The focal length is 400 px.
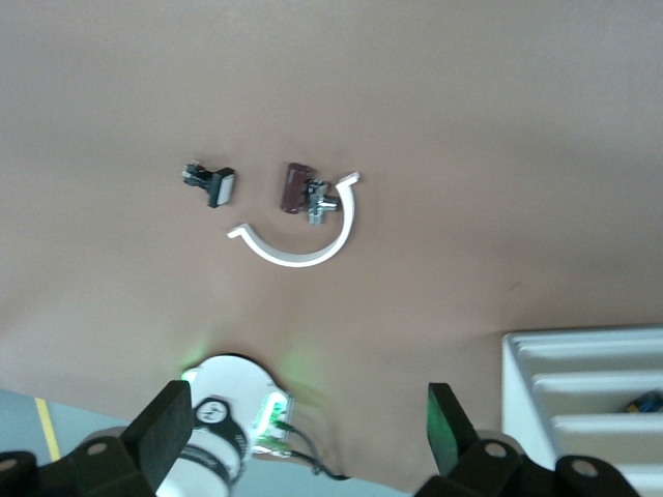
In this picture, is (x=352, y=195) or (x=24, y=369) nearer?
(x=352, y=195)

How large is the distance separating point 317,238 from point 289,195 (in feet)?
0.27

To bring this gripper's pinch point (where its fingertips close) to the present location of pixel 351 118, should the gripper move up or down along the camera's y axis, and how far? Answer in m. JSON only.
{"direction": "up", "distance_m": 0.225}

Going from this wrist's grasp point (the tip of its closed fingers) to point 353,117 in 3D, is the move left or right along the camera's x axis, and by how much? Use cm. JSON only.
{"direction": "right", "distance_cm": 3.3}

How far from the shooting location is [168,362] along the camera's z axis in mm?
724

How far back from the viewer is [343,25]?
443mm

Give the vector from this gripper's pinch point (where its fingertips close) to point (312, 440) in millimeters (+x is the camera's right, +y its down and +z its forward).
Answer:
(-33, 299, 604)

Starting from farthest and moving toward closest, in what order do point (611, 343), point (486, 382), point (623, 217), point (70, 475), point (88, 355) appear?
point (88, 355) → point (486, 382) → point (611, 343) → point (623, 217) → point (70, 475)

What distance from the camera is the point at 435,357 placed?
24.99 inches

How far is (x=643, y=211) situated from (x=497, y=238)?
0.562 feet

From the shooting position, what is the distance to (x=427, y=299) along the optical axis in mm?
588

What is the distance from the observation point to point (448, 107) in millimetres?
465

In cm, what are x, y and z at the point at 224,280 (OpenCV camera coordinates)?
(-17.1, 4.2, 62.4)

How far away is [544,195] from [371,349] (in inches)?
13.32

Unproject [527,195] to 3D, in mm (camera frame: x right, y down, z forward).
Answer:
(241, -72, 498)

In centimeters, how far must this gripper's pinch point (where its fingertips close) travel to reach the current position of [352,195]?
38.6

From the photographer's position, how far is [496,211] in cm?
51.3

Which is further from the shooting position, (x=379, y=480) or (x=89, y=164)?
(x=379, y=480)

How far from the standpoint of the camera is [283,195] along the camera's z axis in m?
0.52

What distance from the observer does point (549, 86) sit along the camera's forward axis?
44.1 centimetres

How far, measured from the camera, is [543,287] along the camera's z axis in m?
0.55

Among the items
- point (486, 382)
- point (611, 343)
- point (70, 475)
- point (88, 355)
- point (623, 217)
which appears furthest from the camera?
point (88, 355)

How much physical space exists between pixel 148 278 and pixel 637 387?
0.71m

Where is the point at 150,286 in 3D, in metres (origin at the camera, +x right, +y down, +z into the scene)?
(-0.299, 0.054, 0.650)

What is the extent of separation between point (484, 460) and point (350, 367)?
22.98 inches

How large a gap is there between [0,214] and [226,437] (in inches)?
19.57
